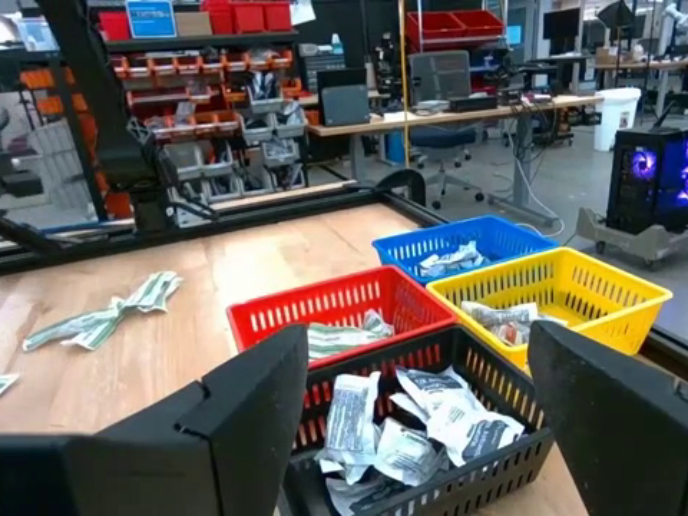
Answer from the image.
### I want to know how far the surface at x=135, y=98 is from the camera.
Approximately 2.23 m

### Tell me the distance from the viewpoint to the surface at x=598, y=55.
Approximately 4.37 m

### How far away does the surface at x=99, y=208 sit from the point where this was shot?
Approximately 2.64 m

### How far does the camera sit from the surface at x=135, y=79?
Approximately 2.15 m

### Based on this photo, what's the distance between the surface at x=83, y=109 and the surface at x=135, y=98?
Approximately 0.45 m

